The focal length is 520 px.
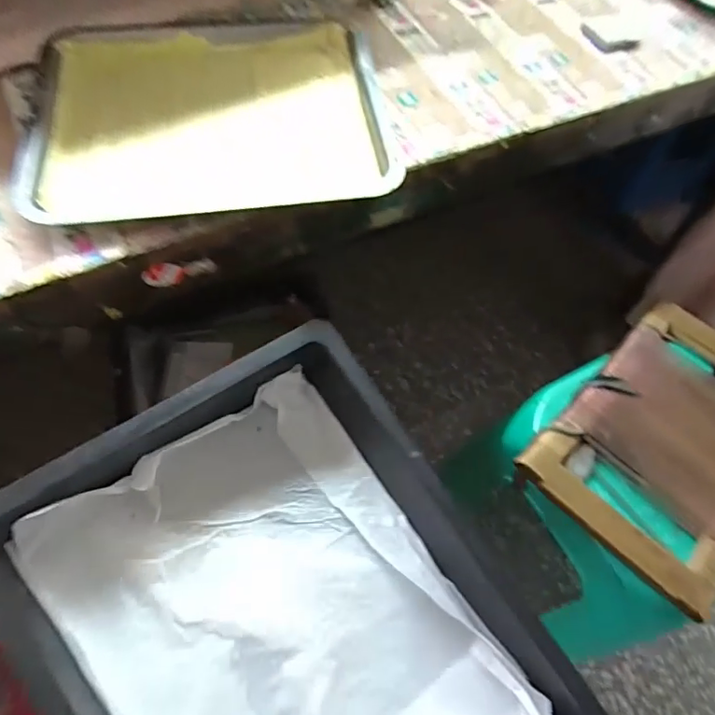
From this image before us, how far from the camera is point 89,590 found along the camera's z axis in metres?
0.41

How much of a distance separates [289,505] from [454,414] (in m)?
0.66

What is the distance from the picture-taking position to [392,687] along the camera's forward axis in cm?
45.4

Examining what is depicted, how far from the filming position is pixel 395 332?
122.6 cm

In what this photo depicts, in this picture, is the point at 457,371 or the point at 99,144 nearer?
the point at 99,144

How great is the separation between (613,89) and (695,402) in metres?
0.36

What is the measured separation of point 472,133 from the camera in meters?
0.50

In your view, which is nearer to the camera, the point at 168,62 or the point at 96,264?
the point at 96,264

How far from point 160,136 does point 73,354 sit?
0.65 meters

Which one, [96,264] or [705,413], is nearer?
[96,264]

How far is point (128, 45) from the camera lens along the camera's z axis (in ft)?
1.73

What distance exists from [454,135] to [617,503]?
0.43 metres

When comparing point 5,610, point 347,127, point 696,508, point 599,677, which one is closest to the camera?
point 5,610

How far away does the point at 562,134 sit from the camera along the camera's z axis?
1.781 feet

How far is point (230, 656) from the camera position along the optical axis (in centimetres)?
42.4

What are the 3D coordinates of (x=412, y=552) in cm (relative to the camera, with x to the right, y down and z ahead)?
(5.2, 18.3, 48.8)

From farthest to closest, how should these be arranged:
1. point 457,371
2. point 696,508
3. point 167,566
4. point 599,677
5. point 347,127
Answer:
point 457,371 > point 599,677 > point 696,508 > point 347,127 > point 167,566

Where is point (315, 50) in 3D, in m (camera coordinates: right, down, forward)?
(-0.042, -0.313, 0.544)

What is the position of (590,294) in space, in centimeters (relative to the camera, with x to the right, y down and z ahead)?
(53.5, -14.4, 119.2)

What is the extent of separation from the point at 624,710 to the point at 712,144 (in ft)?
3.67

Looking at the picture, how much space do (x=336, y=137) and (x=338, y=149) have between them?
0.73 inches

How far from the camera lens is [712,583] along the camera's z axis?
516 mm

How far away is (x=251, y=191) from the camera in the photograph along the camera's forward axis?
0.45 metres
